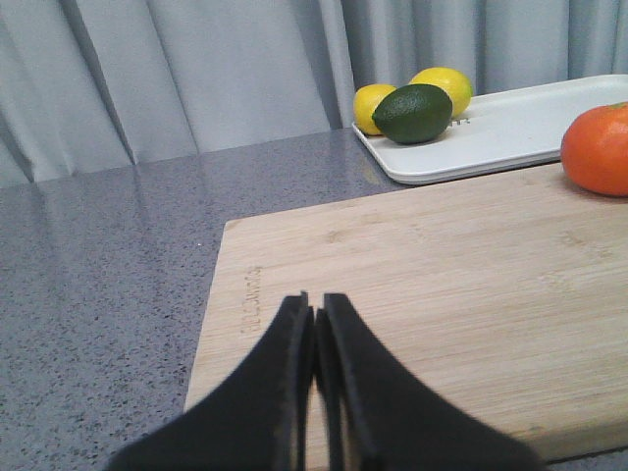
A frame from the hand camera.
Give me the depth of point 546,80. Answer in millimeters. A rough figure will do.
I'd say 702 mm.

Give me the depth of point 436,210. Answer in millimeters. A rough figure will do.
I'd say 341 mm.

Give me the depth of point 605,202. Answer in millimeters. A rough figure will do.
I'd say 314 mm.

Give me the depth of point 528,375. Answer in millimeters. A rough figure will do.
I'd say 188 mm.

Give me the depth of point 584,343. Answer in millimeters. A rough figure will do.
I'd say 199 mm.

